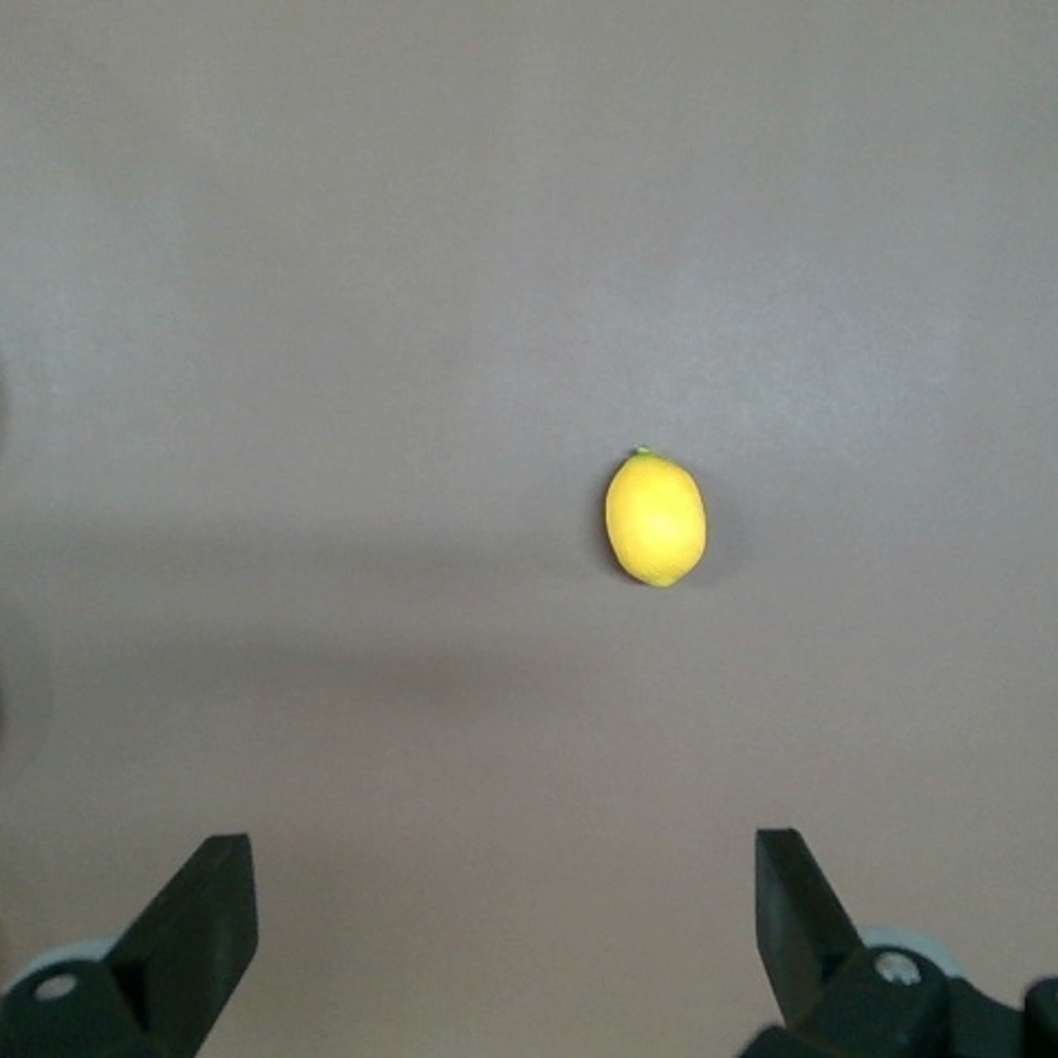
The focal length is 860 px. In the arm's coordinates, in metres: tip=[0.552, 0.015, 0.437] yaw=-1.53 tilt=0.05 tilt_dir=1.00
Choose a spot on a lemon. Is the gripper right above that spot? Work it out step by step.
Lemon: pixel (653, 494)
Where the gripper would land: (567, 561)
Gap right in the picture ≈ 0.057 m
Gap up in the picture ≈ 0.049 m
Picture right, in the arm's axes = (cos(yaw), sin(yaw)) = (cos(-1.53), sin(-1.53)) = (0.041, -0.999)
Picture up, in the arm's axes = (-sin(yaw), cos(yaw)) = (0.999, 0.041)
Move = gap right × picture right + gap up × picture up = 0.057 × (0.041, -0.999) + 0.049 × (0.999, 0.041) = (0.051, -0.055) m
Target = tip + move = (0.552, 0.015) + (0.051, -0.055) = (0.603, -0.040) m
Distance to move = √(0.051² + (-0.055)²) = 0.075 m
Lined up (within 0.02 m)? 0.075 ≥ 0.02, so no
